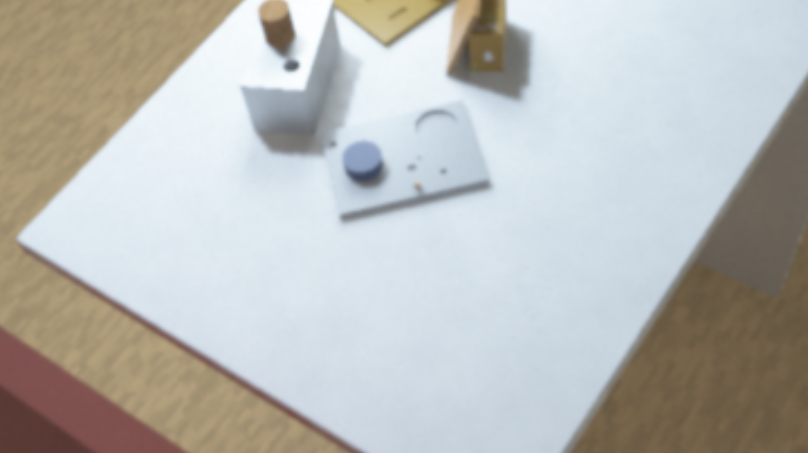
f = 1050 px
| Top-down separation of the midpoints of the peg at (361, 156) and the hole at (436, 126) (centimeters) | 10 |
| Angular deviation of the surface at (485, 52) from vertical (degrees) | 0 |
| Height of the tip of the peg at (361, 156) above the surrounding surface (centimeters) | 2 |
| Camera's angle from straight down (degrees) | 36 |
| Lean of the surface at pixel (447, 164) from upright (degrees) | 90 |
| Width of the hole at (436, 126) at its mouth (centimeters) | 5 |
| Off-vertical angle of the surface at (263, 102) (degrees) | 0 |
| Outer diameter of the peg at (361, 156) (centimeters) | 4 |
